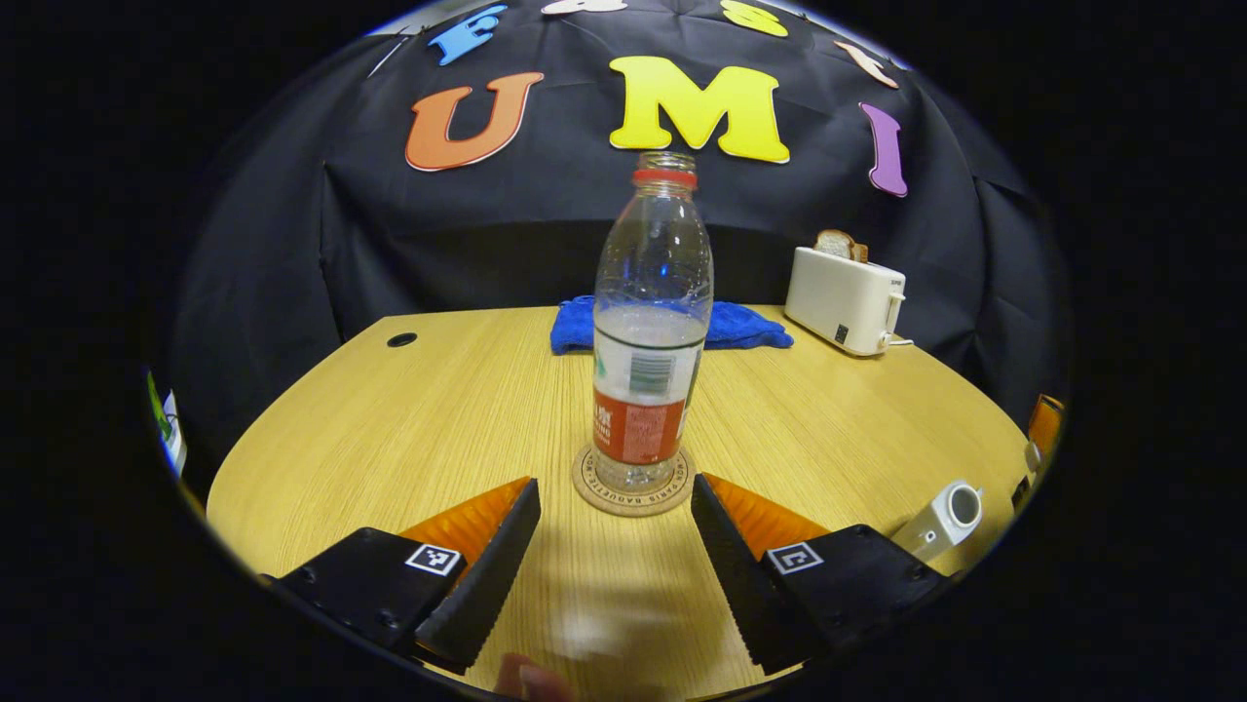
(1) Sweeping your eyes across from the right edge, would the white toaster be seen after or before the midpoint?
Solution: Before.
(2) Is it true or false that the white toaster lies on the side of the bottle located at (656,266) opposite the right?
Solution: False.
